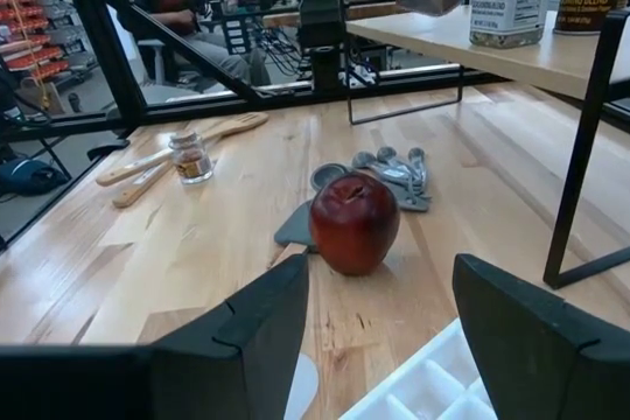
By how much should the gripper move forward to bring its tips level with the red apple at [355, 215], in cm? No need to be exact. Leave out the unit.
15
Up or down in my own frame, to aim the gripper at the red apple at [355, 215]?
down
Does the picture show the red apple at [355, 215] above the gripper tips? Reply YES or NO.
YES.
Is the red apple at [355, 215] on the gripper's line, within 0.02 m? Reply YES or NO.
NO.
